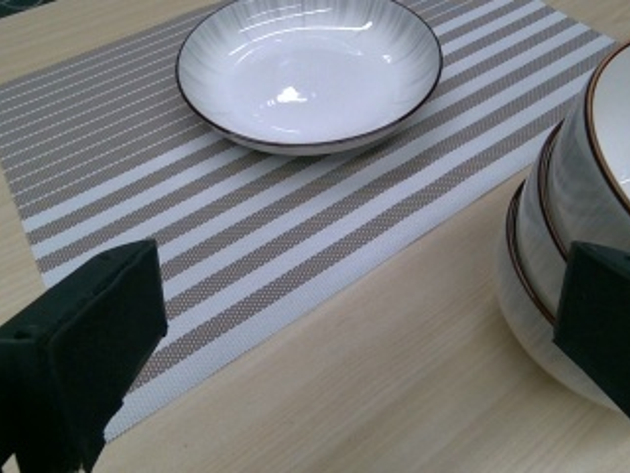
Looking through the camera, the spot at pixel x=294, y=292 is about 23.0 cm away.
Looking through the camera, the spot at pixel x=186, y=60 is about 30.0 cm away.
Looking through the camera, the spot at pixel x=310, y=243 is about 24.6 cm away.
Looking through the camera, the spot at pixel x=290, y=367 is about 20.8 cm away.
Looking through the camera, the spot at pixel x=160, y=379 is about 20.7 cm away.
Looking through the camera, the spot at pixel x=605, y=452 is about 18.3 cm away.
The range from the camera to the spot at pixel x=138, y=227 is 25.7 cm.
